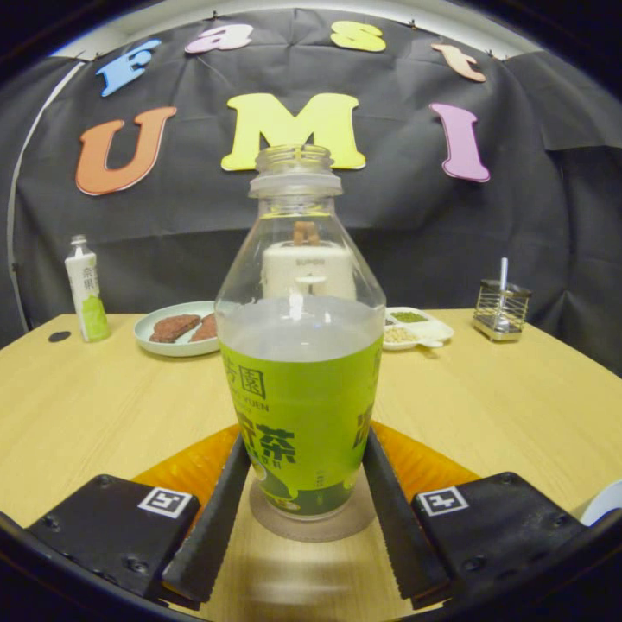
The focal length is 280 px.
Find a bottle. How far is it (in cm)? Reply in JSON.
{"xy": [302, 296], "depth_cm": 8.5}
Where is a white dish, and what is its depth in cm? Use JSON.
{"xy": [183, 348], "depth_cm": 35.0}
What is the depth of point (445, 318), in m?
0.525
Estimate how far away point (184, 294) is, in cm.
60.5
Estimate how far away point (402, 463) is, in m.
0.097
